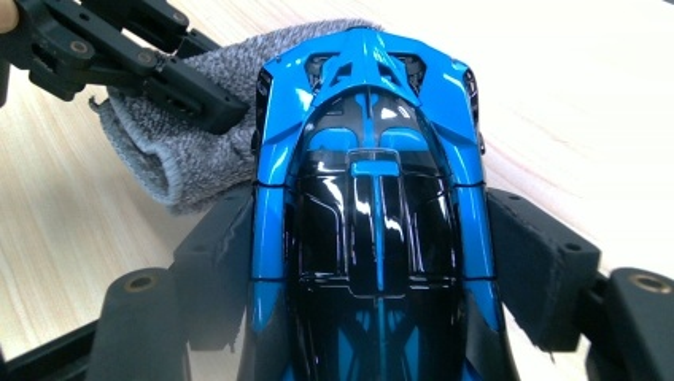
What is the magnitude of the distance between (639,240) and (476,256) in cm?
18.0

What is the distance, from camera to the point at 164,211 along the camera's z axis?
222 mm

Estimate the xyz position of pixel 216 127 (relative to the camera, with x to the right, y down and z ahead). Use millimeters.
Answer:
(-55, -29, 160)

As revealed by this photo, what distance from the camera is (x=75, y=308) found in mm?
194

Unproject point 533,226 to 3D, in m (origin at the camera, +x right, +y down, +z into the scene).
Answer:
(0.041, 0.008, 0.072)

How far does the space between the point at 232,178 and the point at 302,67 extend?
84 mm

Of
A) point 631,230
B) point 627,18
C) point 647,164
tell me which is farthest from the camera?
point 627,18

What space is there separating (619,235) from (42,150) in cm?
39.0

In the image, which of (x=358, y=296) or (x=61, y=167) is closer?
(x=358, y=296)

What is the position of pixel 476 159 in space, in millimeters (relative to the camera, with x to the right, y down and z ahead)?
(34, -8, 85)

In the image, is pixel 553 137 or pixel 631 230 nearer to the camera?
pixel 631 230

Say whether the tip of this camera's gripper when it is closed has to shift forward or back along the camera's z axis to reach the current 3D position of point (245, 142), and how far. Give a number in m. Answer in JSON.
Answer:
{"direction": "forward", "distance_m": 0.050}

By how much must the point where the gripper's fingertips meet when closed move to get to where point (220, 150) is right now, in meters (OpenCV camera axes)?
(-0.062, -0.025, 0.046)

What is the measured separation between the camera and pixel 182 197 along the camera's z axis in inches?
5.94

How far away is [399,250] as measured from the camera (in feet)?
0.254

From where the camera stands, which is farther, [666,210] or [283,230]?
[666,210]

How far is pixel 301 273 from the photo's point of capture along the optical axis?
0.079 meters

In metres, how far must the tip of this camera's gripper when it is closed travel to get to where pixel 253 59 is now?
0.095

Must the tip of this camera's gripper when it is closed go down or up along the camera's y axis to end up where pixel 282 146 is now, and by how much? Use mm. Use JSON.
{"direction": "up", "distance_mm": 17}

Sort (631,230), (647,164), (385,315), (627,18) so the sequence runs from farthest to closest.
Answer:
1. (627,18)
2. (647,164)
3. (631,230)
4. (385,315)

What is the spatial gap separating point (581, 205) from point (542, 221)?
16.8 cm

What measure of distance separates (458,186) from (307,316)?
0.047 m

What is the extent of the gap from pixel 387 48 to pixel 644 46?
0.294 metres

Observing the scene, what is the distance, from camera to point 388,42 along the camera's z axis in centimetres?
9.8

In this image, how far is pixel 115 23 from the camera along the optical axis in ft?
0.533

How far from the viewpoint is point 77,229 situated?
0.723ft

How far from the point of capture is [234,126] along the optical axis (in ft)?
0.536
